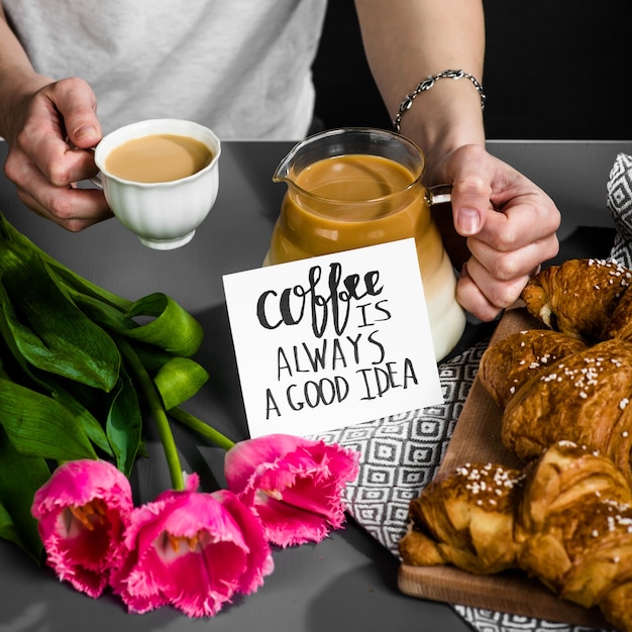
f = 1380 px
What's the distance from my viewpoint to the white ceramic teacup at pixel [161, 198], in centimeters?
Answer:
82.8 cm
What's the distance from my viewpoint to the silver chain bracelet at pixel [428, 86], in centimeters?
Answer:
108.1 cm
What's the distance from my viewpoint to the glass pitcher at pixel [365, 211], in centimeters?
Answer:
87.5 cm
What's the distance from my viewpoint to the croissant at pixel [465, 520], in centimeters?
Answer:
75.6 cm
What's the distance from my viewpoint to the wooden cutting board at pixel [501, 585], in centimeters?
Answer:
76.5 cm
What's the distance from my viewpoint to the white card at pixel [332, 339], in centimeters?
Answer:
89.1 cm
